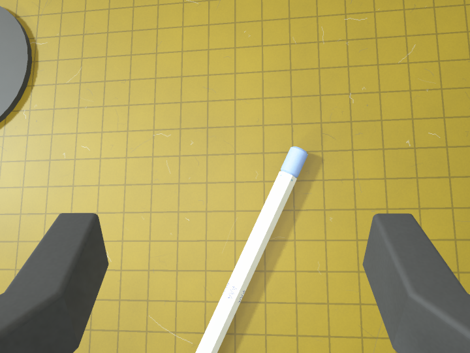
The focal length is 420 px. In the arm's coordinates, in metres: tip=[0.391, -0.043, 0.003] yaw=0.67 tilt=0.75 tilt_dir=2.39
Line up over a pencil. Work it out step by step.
Pencil: pixel (252, 252)
Going straight down, the gripper lands at: (264, 246)
Error right in the image ≈ -0.005 m
Error up in the image ≈ -0.002 m
Image right, in the arm's axes = (cos(yaw), sin(yaw)) = (cos(0.67), sin(0.67)) = (0.784, 0.621)
Image up, in the arm's axes = (-sin(yaw), cos(yaw)) = (-0.621, 0.784)
Move = error right * image right + error up * image up = -0.005 * (0.784, 0.621) + (-0.002) * (-0.621, 0.784) = (-0.003, -0.005) m
New position = tip + move = (0.391, -0.043) + (-0.003, -0.005) = (0.388, -0.048) m
Length of the move = sqrt((-0.003)^2 + (-0.005)^2) = 0.006 m
Lined up to begin with (within 0.02 m)? 0.006 < 0.02, so yes
